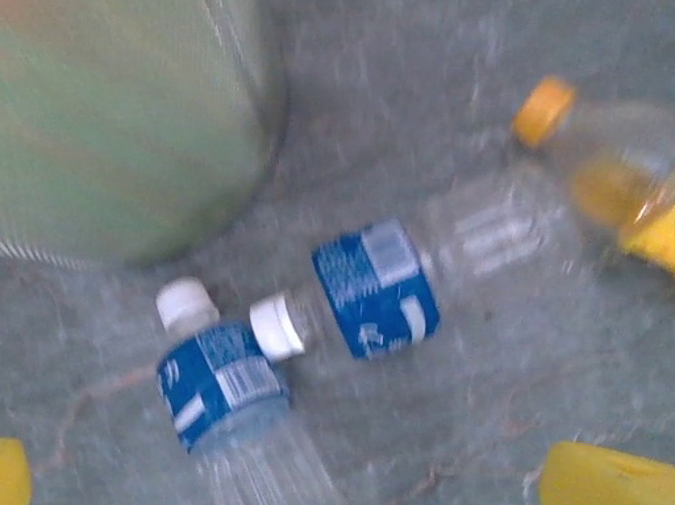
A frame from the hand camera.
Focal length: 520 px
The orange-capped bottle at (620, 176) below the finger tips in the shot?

no

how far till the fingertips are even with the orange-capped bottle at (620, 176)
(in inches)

roughly 6.5in

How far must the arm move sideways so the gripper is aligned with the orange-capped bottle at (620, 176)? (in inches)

6.2in right

